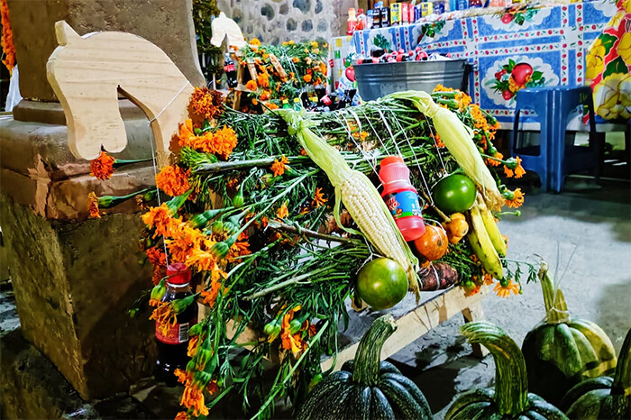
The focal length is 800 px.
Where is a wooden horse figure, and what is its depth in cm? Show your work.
Pixel: (102, 84)
Opposite edges: (50, 59), (183, 120)
Size in pixels = √((183 − 50)² + (120 − 59)²) = 146 px
Actual size ≈ 23.7 cm
Distance = focal length × actual size / size in pixels = 800 × 23.7 / 146 = 129.9 cm
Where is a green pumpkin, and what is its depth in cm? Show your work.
Pixel: (564, 348)
Opposite edges: (544, 263), (559, 402)
Size in pixels = √((559 − 544)² + (402 − 263)²) = 140 px
Actual size ≈ 25.2 cm
Distance = focal length × actual size / size in pixels = 800 × 25.2 / 140 = 144.0 cm
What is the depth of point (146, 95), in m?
1.344
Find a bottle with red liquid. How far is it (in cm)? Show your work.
Pixel: (177, 331)
Opposite edges: (168, 386), (182, 263)
Size in pixels = √((182 − 168)² + (386 − 263)²) = 124 px
Actual size ≈ 21.7 cm
Distance = focal length × actual size / size in pixels = 800 × 21.7 / 124 = 140.0 cm
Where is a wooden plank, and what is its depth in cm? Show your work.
Pixel: (416, 323)
Opposite edges: (323, 369), (485, 288)
Size in pixels = √((485 − 323)² + (369 − 288)²) = 181 px
Actual size ≈ 35.2 cm
Distance = focal length × actual size / size in pixels = 800 × 35.2 / 181 = 155.6 cm
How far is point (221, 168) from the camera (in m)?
1.318
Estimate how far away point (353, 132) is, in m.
1.507
